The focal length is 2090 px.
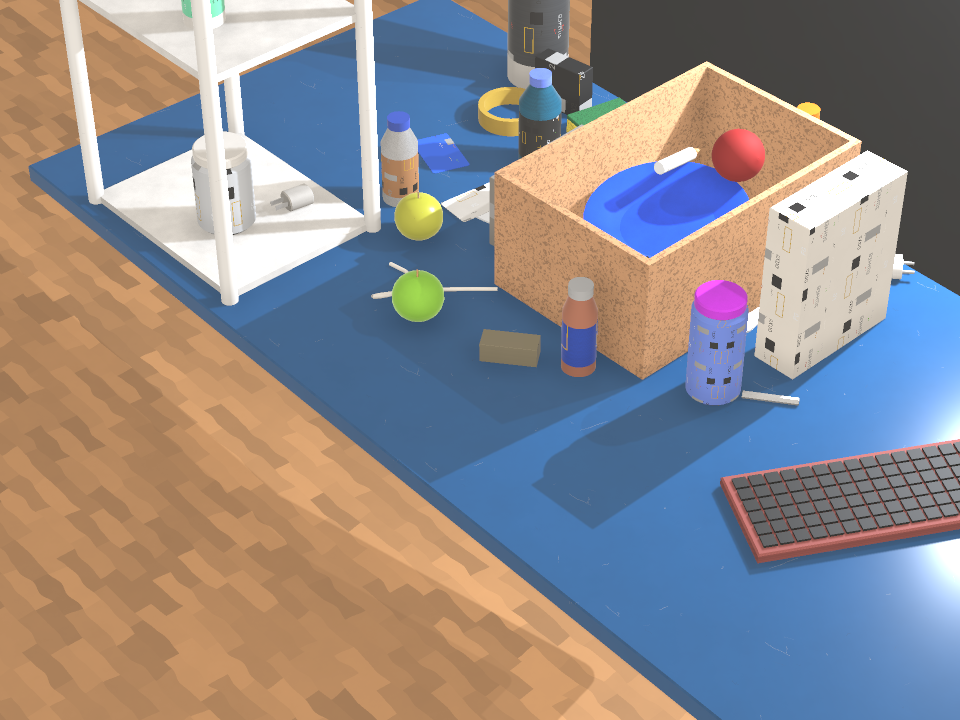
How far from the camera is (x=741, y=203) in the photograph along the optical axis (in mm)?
2611

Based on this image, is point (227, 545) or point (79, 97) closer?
point (79, 97)

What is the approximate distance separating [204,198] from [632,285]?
59.8 centimetres

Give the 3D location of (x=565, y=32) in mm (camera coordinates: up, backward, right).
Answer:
(466, -2971, 122)

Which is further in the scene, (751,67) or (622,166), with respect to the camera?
(751,67)

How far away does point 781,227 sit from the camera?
7.864 feet

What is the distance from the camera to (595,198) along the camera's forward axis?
2.644m

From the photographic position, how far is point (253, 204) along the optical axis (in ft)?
8.906

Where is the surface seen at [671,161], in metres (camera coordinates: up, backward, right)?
(0.250, -2.631, 0.241)

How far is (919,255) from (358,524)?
102.6 cm

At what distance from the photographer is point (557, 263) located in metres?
2.525

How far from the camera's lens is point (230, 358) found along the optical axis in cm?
383.4

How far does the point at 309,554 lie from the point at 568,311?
3.674 feet

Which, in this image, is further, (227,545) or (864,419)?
(227,545)

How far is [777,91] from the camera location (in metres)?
3.247

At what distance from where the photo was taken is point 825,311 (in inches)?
97.55

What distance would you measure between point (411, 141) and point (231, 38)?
0.332 metres
